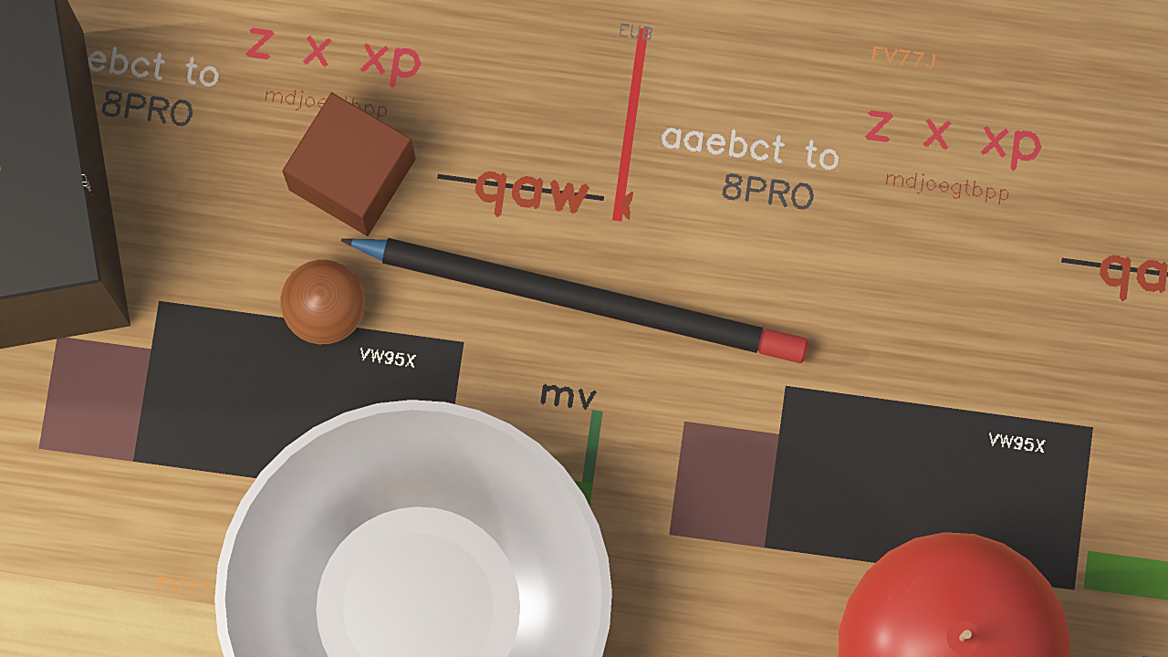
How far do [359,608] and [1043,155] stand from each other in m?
0.256

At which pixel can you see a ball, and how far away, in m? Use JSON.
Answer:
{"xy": [322, 301], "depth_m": 1.158}

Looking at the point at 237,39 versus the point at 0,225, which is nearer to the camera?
the point at 0,225

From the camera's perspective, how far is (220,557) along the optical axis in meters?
1.132

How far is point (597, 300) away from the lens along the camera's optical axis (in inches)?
46.31

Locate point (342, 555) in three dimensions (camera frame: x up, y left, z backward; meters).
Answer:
(-0.069, 0.074, -1.166)

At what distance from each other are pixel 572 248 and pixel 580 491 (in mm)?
90

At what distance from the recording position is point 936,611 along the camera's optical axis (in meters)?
1.105

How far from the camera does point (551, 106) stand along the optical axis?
1.196 meters

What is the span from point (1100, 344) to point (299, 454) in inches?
9.87

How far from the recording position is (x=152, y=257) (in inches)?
46.74

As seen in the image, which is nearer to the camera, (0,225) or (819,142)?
(0,225)

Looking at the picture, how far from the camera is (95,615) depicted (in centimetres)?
116.7

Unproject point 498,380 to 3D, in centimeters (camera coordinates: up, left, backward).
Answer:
(-1.6, 2.6, -118.0)

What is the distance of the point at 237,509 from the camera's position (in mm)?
1135

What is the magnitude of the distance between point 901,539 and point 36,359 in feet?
0.895

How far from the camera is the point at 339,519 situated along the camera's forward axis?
3.821ft
